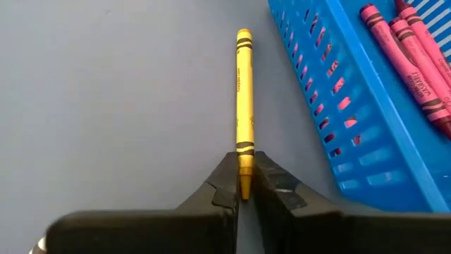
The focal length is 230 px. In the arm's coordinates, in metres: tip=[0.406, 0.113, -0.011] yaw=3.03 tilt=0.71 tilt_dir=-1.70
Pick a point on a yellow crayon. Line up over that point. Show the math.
Yellow crayon: at (244, 99)
Where the gripper would land: (246, 165)
Gap right in the image ≈ -0.001 m
Gap up in the image ≈ 0.029 m
Image right, in the arm's axes = (cos(yaw), sin(yaw)) = (cos(3.03), sin(3.03)) = (-0.994, 0.111)
Image up, in the arm's axes = (-sin(yaw), cos(yaw)) = (-0.111, -0.994)
Move = gap right * image right + gap up * image up = -0.001 * (-0.994, 0.111) + 0.029 * (-0.111, -0.994) = (-0.002, -0.029) m
Goal = tip + move = (0.406, 0.113) + (-0.002, -0.029) = (0.404, 0.084) m
Length of the move = sqrt((-0.002)^2 + (-0.029)^2) = 0.029 m
Already lined up (within 0.02 m)? 0.029 >= 0.02, so no
